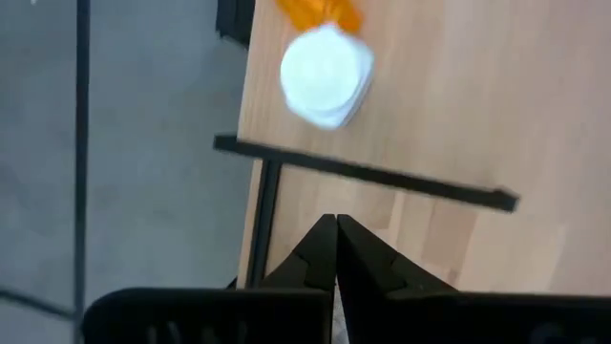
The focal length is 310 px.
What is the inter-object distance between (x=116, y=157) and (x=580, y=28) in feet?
5.702

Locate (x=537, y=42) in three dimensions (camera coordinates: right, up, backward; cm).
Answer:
(23.5, 13.6, -31.3)

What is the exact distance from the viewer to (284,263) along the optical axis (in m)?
0.069

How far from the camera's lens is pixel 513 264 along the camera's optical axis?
34.5 cm

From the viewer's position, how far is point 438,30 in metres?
0.205

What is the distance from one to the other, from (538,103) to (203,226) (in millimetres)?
1416

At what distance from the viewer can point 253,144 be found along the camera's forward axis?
9.13 inches

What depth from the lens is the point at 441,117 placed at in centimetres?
21.1

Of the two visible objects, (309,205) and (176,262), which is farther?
(176,262)

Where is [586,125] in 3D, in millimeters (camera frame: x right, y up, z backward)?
(284, 51, -312)

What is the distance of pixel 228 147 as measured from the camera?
0.753 feet

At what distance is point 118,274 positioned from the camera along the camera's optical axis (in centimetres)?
165.2

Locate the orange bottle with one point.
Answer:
[320,14]

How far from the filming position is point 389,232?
37.3 centimetres

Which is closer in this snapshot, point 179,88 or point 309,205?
point 309,205

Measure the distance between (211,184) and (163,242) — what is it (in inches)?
16.48

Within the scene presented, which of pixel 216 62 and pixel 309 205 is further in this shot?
pixel 216 62

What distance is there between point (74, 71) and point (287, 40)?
69.78 inches
